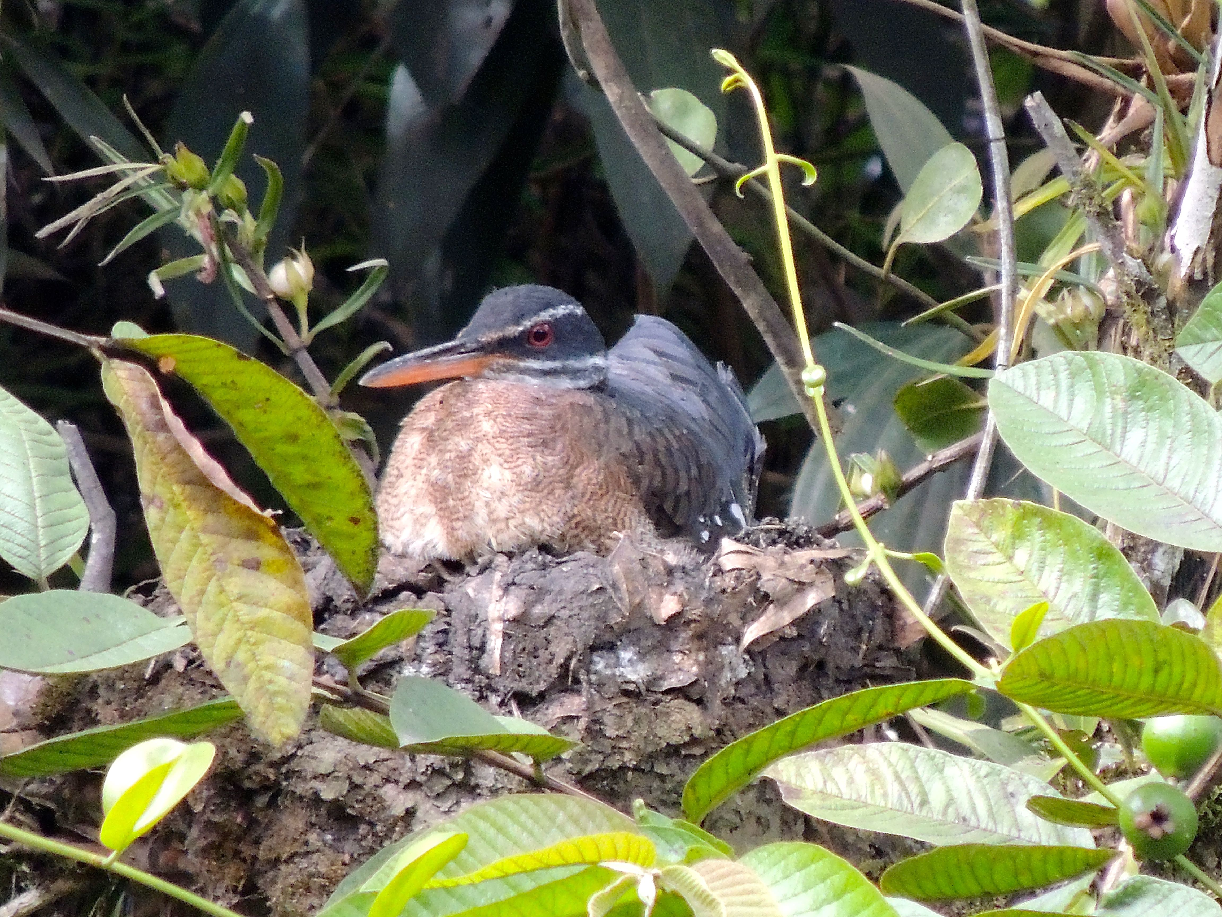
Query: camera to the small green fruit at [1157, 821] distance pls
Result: 25.3 in.
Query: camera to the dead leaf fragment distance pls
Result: 25.4 in.
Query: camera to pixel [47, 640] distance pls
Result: 25.6 in.
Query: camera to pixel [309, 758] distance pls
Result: 35.4 in.
